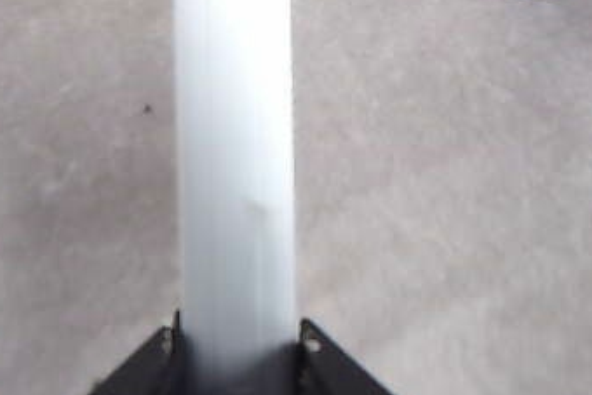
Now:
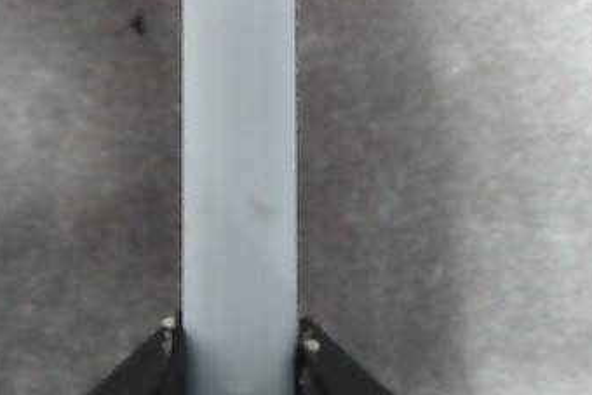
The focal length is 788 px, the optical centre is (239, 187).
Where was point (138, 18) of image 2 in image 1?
[147, 106]
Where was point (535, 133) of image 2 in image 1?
[335, 100]
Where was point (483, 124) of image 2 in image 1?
[311, 103]
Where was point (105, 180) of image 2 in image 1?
[157, 176]
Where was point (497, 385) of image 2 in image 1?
[355, 206]
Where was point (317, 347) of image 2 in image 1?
on the gripper
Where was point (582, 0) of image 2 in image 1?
[336, 39]
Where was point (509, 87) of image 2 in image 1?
[317, 85]
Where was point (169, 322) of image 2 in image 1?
on the gripper
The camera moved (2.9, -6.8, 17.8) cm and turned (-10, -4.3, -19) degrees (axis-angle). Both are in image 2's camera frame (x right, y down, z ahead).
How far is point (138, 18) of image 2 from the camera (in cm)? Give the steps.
Same point in image 1: (147, 106)
Lens distortion: small
Without the rotation = (147, 106) rotated by (10, 4.3, 19) degrees = (259, -51)
Shift in x = 259 - 138 = 121 px
Pixels from centre = 259 - 239 = 20 px
Depth = (focal length * move right - pixels from centre * move ahead) / shift = (788 * 2.9 - 20 * 17.8) / 121 = (2285.2 - 356) / 121 = 1929.2 / 121 = 15.9 cm
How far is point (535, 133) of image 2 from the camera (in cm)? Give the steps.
Same point in image 1: (335, 100)
Lens distortion: small
Without the rotation = (335, 100) rotated by (10, 4.3, 19) degrees = (446, 5)
Shift in y = 5 - 133 = -128 px
Pixels from centre = 5 - 187 = -182 px
Depth = (focal length * move down - pixels from centre * move ahead) / shift = (788 * (-6.8) - (-182) * 17.8) / (-128) = (-5358.4 - (-3239.6)) / (-128) = -2118.8 / (-128) = 16.6 cm
